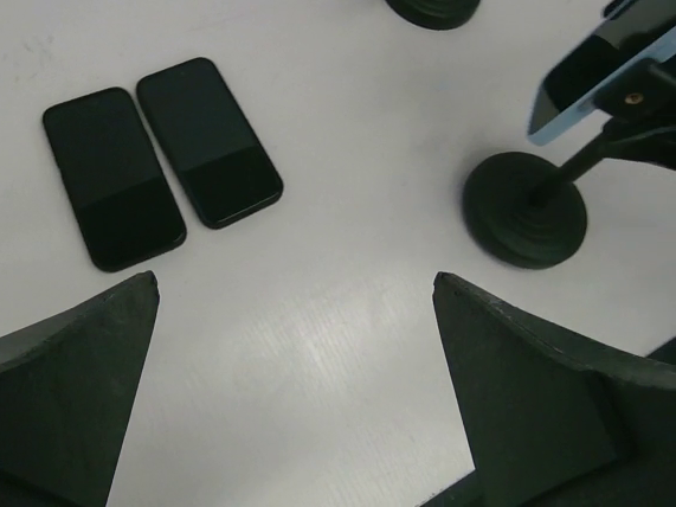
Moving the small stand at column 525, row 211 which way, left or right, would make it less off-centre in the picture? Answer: left
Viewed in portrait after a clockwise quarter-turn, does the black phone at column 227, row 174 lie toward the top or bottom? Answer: top
